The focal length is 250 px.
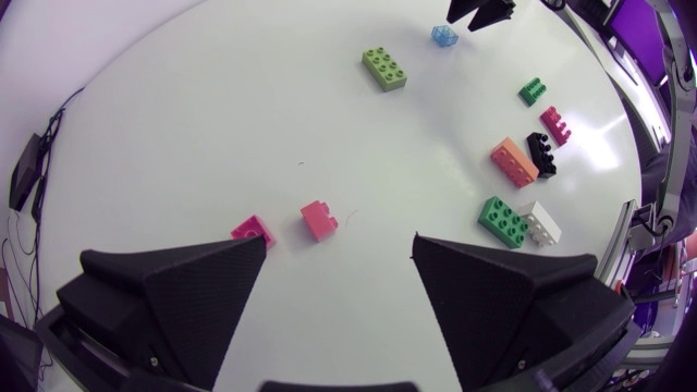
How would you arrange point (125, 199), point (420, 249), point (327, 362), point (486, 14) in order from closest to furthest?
1. point (420, 249)
2. point (327, 362)
3. point (125, 199)
4. point (486, 14)

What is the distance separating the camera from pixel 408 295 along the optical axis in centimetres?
22.1

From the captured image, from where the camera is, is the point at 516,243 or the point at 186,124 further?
the point at 186,124

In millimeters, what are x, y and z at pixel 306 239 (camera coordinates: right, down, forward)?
(-30, 61, 240)

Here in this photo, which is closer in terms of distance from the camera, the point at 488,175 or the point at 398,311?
the point at 398,311

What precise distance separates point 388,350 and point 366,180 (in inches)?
7.16

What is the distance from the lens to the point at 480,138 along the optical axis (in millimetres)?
279

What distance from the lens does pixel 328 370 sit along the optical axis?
0.636ft

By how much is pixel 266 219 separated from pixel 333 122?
0.435ft

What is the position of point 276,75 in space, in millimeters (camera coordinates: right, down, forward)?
(-82, -137, 308)

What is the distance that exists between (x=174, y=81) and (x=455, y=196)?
433 millimetres

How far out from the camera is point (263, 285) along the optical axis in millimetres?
223

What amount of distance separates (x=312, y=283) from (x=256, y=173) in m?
0.13

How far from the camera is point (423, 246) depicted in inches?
3.74

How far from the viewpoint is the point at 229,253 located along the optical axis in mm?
80

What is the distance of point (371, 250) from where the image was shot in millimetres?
236

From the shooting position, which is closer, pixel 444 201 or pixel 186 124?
pixel 444 201

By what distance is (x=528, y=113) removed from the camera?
0.978 ft

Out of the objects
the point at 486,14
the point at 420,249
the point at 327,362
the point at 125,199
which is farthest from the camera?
the point at 486,14

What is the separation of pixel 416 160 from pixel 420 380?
250mm

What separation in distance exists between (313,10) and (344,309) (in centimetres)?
44.7

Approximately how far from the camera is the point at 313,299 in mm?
220

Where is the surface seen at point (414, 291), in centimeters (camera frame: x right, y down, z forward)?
(7.8, 11.5, 22.2)
